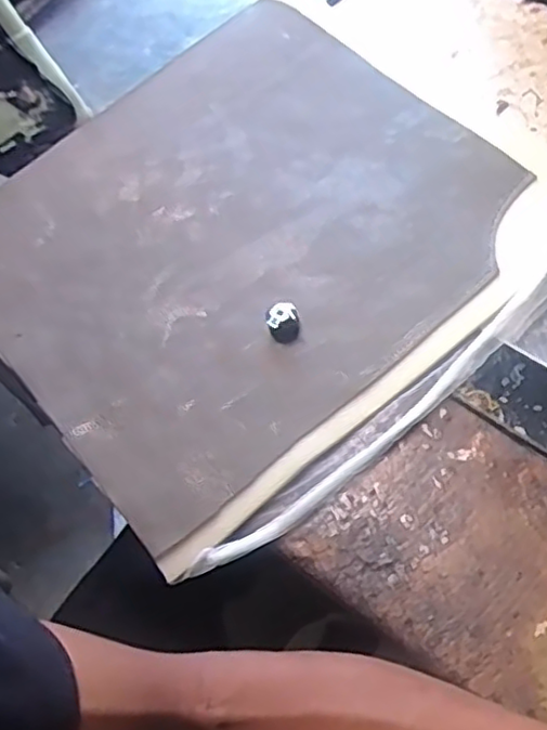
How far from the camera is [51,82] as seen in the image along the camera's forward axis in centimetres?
166.5

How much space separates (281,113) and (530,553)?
438 millimetres

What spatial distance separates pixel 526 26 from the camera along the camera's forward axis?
2.161 ft

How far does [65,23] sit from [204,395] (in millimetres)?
2028

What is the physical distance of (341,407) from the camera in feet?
1.528

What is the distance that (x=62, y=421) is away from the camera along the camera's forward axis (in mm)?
501

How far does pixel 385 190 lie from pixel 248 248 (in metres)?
0.123

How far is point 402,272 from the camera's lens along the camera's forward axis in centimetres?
52.0

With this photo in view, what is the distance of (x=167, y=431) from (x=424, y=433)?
17.3cm

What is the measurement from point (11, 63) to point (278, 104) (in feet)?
3.866

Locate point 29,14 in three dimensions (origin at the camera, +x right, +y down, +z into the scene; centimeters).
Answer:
(-65.7, -96.7, 206.3)

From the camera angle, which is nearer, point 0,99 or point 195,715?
point 195,715

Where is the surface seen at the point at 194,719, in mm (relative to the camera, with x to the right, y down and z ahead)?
(-34, 161, 318)

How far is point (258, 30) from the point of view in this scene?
0.694 meters

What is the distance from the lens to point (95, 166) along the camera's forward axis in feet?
2.054

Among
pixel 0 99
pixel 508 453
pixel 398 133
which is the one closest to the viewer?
pixel 508 453

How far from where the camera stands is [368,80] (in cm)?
64.0

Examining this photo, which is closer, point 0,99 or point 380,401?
point 380,401

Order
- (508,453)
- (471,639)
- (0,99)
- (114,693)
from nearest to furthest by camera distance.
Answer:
(114,693) < (471,639) < (508,453) < (0,99)

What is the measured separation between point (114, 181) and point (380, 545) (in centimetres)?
38.2

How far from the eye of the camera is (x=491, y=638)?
37.7 cm

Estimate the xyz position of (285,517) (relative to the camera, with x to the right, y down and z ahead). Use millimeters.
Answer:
(9, 97, 438)

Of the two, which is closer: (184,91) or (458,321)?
(458,321)
